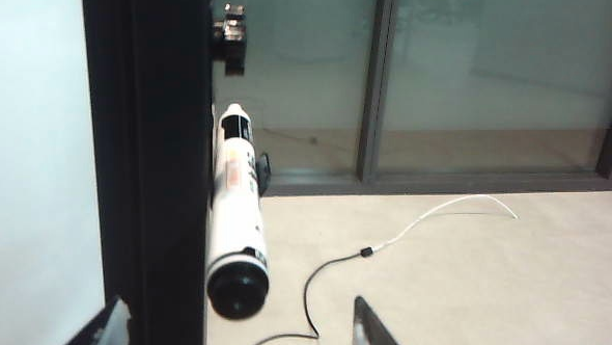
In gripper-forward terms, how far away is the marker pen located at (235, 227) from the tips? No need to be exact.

3 centimetres.

